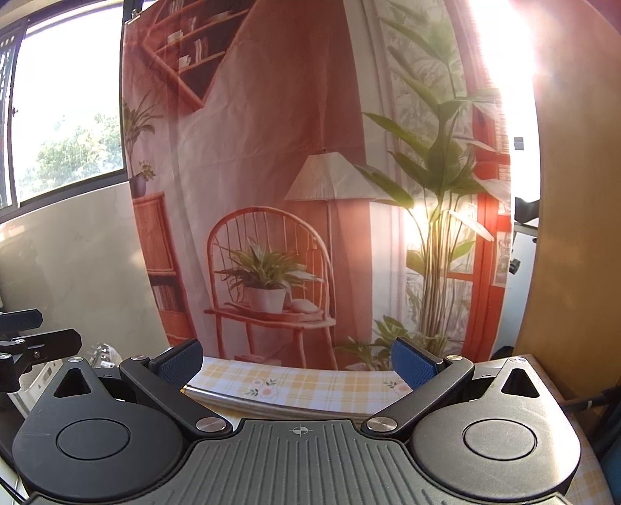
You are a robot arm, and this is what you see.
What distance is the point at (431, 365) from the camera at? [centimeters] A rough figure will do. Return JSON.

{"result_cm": 9}

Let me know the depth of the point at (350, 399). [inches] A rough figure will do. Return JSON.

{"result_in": 20}

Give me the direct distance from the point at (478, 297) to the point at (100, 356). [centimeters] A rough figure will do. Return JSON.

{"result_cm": 103}

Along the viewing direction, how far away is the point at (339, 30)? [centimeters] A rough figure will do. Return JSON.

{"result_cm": 55}

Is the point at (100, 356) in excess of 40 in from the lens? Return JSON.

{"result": false}

